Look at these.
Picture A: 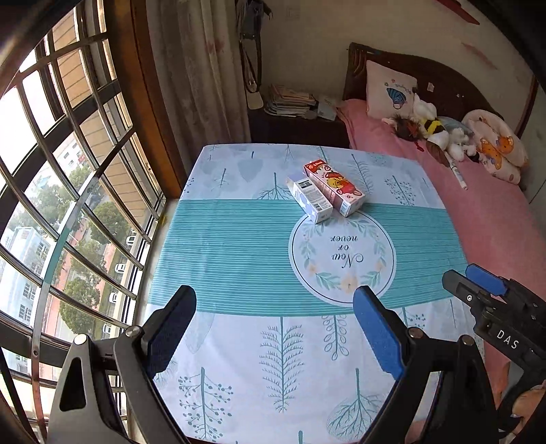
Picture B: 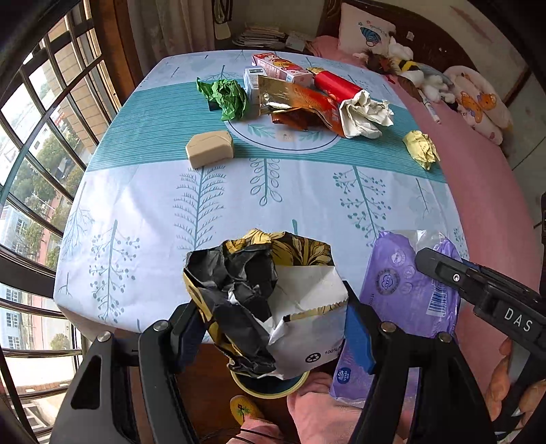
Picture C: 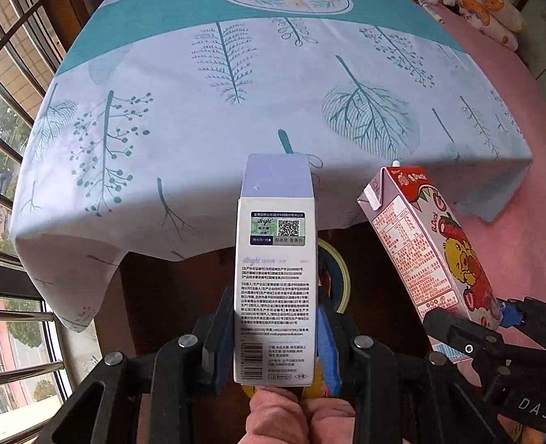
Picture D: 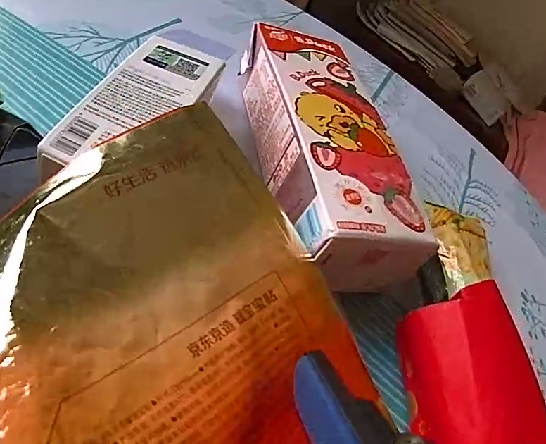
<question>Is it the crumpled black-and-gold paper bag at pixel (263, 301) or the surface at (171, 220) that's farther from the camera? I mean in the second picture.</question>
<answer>The surface at (171, 220).</answer>
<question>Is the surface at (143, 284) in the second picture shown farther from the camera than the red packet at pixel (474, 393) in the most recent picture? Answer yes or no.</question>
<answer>Yes.</answer>
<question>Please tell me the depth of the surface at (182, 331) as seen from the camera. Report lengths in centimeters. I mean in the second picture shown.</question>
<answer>About 7.3 cm.</answer>
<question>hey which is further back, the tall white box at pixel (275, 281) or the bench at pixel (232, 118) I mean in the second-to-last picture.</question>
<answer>The bench.</answer>
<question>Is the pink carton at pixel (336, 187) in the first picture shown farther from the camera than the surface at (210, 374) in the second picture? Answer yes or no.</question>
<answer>No.</answer>
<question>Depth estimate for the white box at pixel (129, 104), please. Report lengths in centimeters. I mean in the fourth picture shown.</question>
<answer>About 14.6 cm.</answer>
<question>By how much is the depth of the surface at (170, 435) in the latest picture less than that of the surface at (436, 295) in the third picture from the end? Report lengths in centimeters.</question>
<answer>3.0 cm.</answer>
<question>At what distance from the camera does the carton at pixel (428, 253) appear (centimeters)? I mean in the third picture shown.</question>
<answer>About 13.3 cm.</answer>
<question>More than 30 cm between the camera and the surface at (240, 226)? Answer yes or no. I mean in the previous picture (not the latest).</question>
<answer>No.</answer>
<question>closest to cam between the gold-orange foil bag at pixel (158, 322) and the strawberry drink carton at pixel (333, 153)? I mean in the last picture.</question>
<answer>The gold-orange foil bag.</answer>
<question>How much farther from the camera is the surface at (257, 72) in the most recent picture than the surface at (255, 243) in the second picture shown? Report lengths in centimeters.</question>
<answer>12.2 cm.</answer>
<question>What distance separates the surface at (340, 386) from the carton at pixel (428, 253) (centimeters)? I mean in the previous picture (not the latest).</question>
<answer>About 10.9 cm.</answer>
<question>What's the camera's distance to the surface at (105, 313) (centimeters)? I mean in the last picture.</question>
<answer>About 8.7 cm.</answer>
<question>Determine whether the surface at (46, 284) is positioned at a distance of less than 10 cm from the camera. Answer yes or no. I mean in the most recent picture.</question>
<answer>Yes.</answer>
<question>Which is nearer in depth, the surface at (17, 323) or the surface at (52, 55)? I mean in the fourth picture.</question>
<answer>The surface at (17, 323).</answer>
